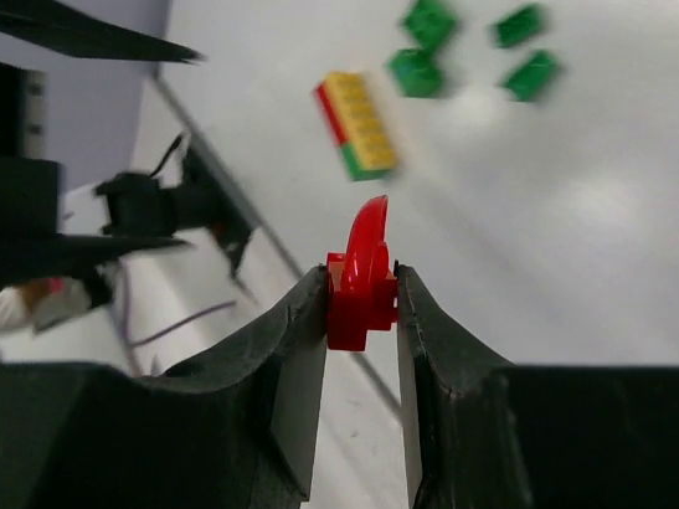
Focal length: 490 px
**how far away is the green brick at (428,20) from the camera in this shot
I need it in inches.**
14.1 inches

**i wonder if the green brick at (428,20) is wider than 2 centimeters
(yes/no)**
yes

